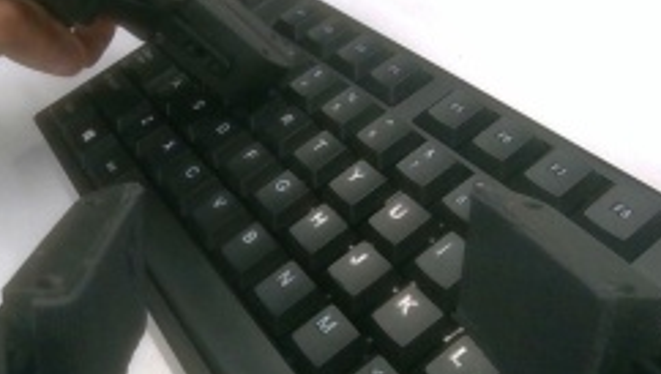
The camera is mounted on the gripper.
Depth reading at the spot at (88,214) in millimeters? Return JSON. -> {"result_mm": 86}
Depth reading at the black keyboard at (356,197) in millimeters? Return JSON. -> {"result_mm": 181}
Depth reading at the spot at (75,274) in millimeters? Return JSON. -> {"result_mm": 70}
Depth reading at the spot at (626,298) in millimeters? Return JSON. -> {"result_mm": 72}
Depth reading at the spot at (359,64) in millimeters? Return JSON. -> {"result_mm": 217}
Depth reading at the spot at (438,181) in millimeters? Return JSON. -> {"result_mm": 180}
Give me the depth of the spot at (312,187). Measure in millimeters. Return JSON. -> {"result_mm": 192}
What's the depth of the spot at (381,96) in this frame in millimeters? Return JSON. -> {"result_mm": 210}
